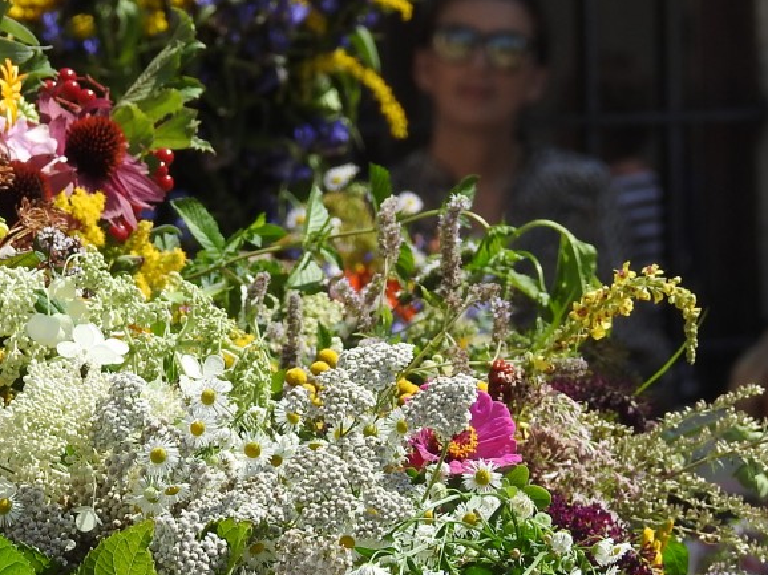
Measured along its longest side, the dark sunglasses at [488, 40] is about 13 cm.
